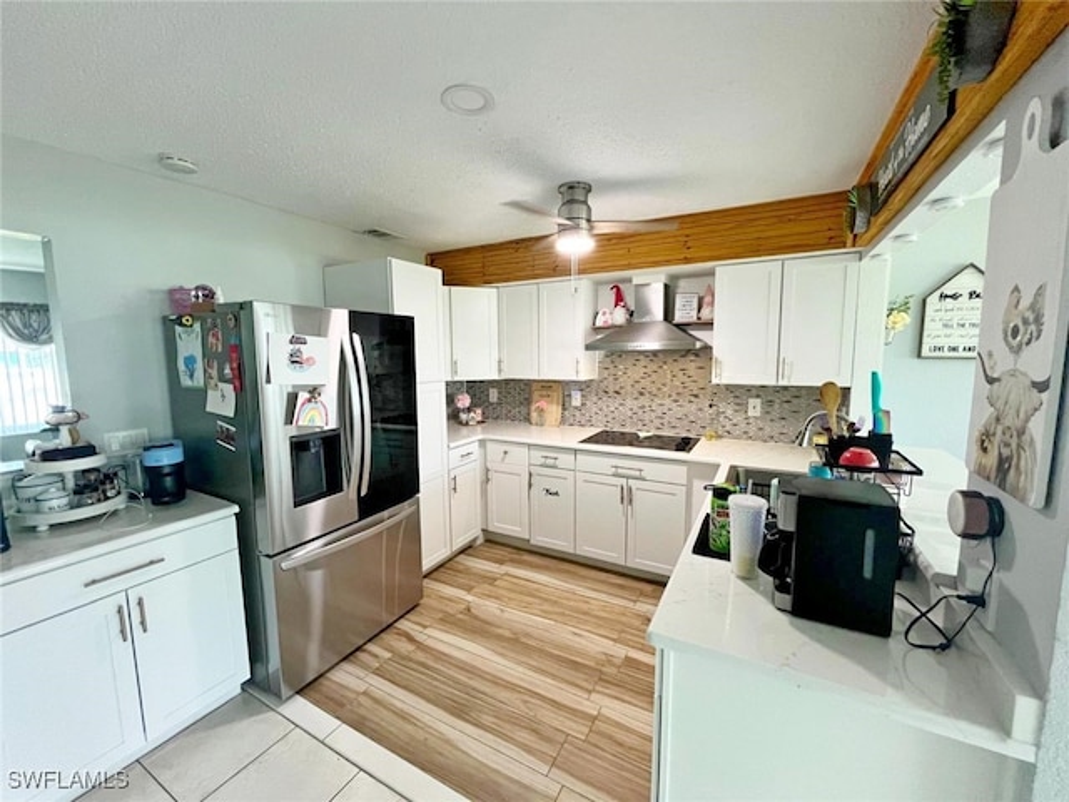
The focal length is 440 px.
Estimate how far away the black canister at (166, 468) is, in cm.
184.9
